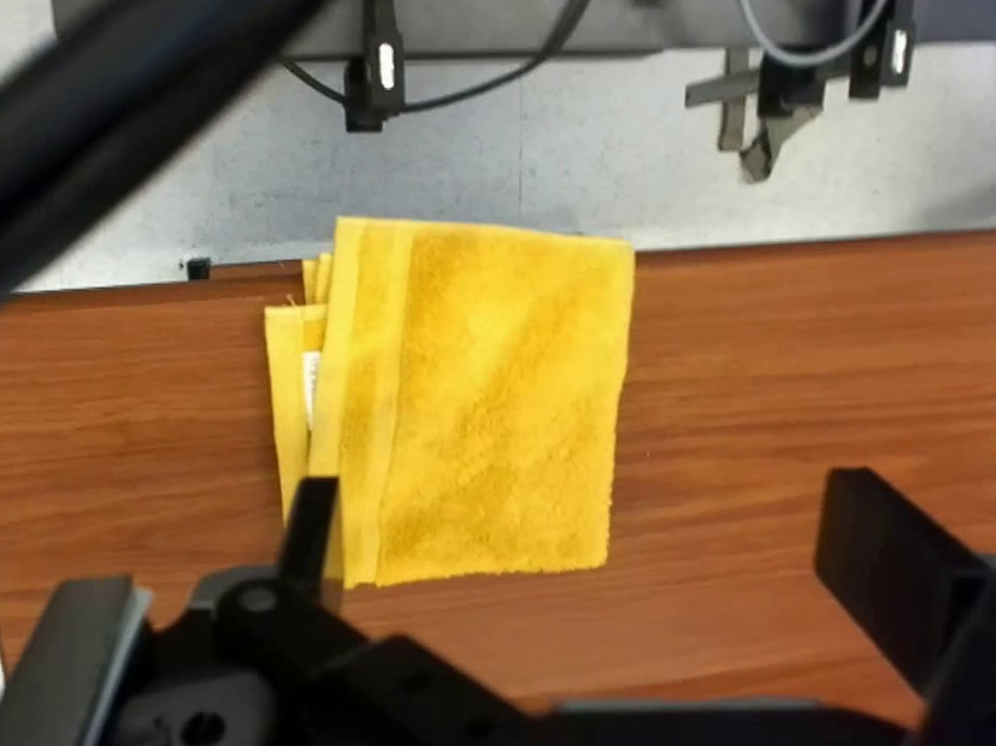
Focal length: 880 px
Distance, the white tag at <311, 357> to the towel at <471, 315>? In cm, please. approx. 7.7 centimetres
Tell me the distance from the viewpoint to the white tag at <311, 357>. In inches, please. approx. 16.1 inches
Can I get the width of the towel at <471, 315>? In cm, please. approx. 16.8 centimetres
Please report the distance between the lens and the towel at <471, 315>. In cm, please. approx. 41.5 centimetres
